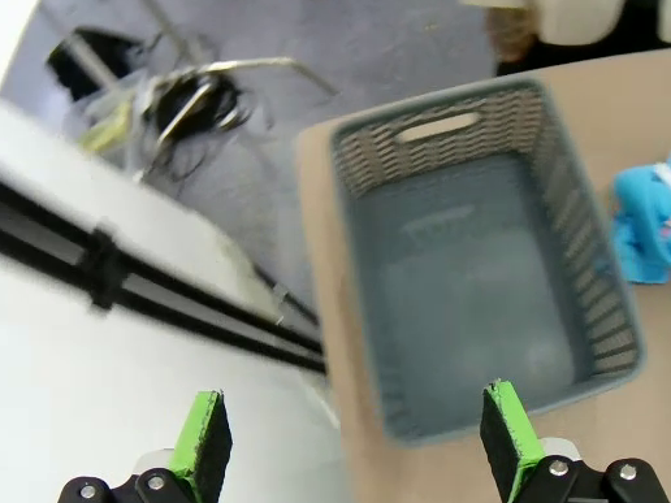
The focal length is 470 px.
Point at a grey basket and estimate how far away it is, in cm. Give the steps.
Pixel: (488, 278)
Endpoints: (432, 94), (513, 384)
Span in the image = √((513 - 432)² + (384 - 94)²) = 301 px
Real span ≈ 30.5 cm
Depth = focal length × real span / span in the image = 470 × 30.5 / 301 = 47.6 cm
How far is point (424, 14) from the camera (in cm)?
175.6
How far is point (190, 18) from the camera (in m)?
2.052
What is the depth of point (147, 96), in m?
1.782
